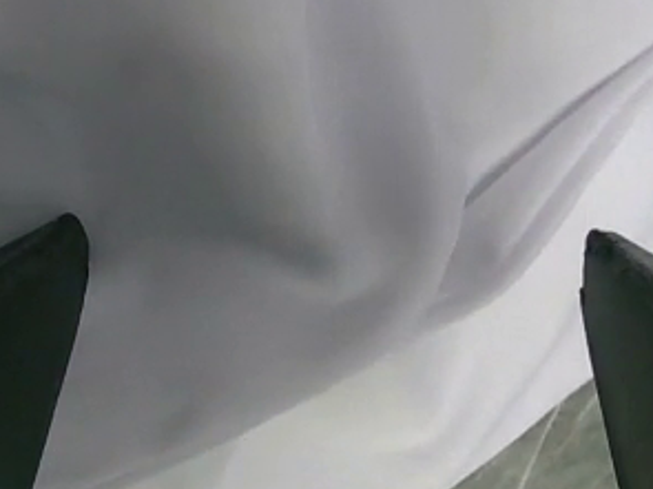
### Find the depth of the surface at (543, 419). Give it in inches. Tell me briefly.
Looking through the camera, the surface at (543, 419) is about 11.9 in away.

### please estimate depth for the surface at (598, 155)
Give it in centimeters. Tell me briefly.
Relative to the camera, the surface at (598, 155) sits at a depth of 21.2 cm.

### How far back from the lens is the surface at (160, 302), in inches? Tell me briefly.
The surface at (160, 302) is at a depth of 6.4 in.

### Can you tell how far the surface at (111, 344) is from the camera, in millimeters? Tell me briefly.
The distance between the lens and the surface at (111, 344) is 163 mm.

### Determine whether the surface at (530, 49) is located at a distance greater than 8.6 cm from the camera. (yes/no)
Yes.

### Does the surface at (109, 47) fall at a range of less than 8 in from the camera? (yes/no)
Yes.

